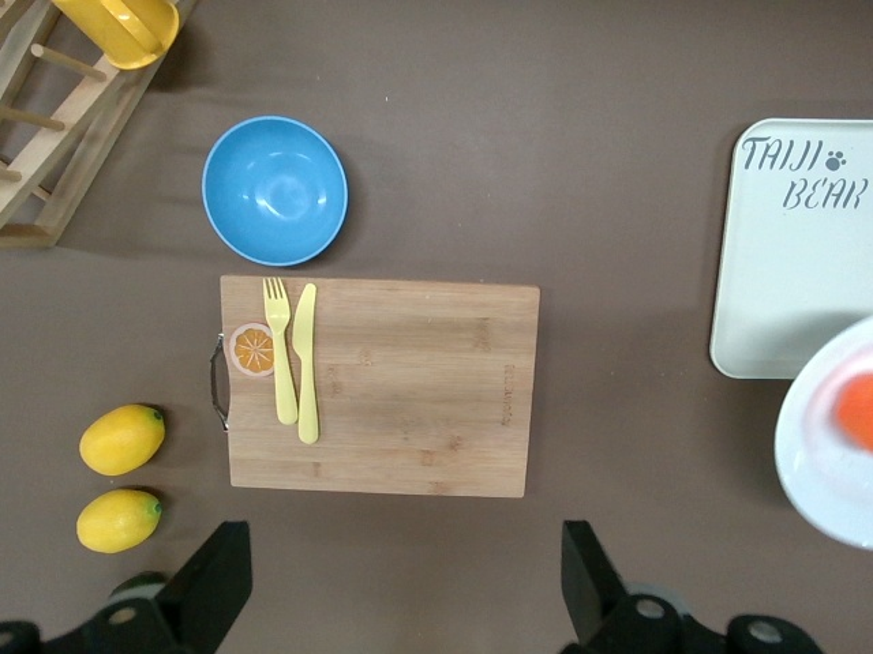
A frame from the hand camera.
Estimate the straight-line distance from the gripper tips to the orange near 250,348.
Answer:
43.4 cm from the fingertips.
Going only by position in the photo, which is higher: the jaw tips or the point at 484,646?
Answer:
The jaw tips are higher in the photo.
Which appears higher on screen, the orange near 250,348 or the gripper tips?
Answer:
In the 2D image, the orange near 250,348 appears higher than the gripper tips.
